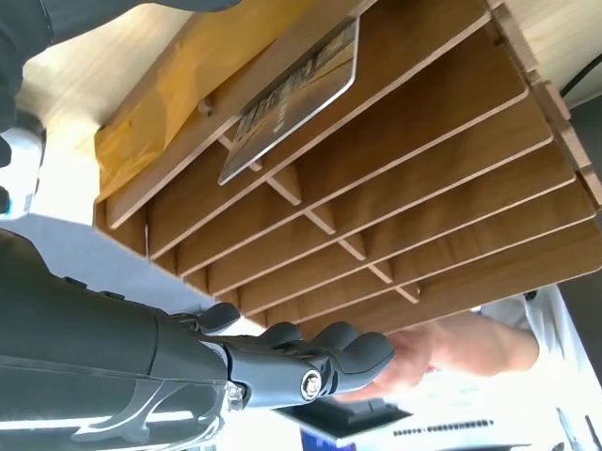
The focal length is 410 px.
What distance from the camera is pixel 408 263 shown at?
225 millimetres

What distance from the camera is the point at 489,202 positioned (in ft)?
0.60

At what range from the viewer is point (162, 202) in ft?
0.75

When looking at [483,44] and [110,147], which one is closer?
[483,44]

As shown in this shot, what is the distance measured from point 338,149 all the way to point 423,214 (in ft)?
0.18

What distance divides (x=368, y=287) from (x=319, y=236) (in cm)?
5.2

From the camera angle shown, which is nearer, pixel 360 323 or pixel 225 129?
pixel 225 129

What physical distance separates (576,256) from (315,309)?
141 mm

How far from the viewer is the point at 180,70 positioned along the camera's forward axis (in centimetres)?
18.9

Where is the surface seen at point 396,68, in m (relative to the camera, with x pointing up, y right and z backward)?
(0.055, 0.033, -0.142)

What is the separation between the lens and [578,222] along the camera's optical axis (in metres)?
0.18

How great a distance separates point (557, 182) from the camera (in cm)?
16.7

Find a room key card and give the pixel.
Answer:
[290, 100]

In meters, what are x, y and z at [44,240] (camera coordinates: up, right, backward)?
(-0.070, -1.225, -1.871)

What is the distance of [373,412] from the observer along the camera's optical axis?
133.7cm

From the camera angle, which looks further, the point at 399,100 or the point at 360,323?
the point at 360,323

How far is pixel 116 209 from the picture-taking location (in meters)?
0.21

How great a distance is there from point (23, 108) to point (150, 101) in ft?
0.27
